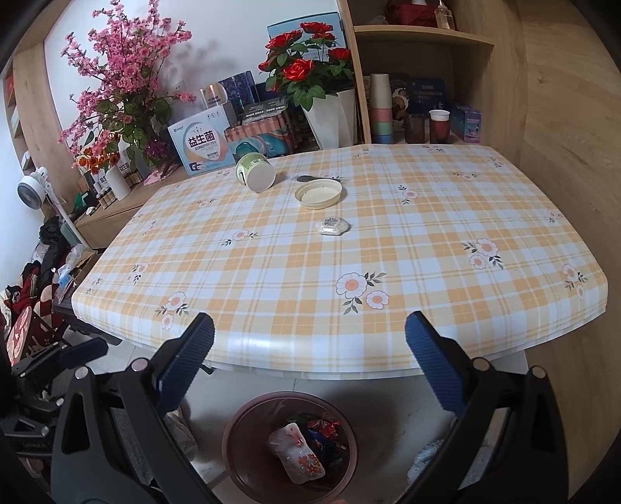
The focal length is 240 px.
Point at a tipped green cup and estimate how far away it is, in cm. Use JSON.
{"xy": [255, 173], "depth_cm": 48.4}
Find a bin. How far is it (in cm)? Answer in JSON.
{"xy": [237, 434], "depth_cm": 36.5}
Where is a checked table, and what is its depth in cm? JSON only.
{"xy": [388, 310], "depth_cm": 25.4}
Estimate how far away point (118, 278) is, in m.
0.409
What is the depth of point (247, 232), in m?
0.419
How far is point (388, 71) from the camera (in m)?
0.704
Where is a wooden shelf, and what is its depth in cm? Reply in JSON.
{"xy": [423, 58], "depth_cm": 62.2}
